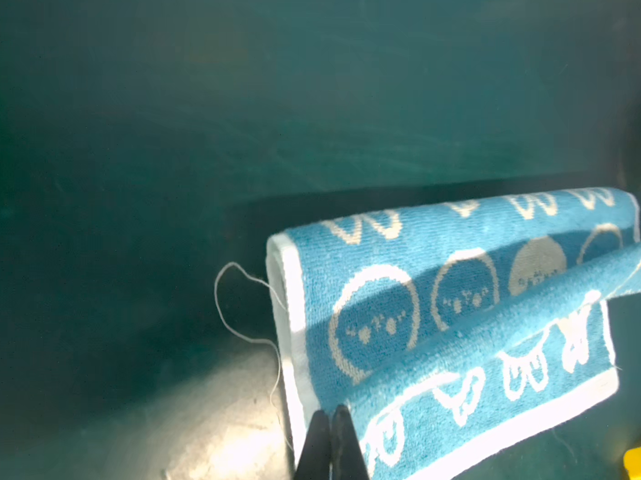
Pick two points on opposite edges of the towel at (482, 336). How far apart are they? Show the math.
Actual size ≈ 13.0 cm
Edges: (462, 201), (499, 450)
Size in pixels = √((499 − 462)² + (450 − 201)²) = 252 px
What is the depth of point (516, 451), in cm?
20.3
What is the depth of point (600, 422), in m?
0.242
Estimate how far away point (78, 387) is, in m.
0.110
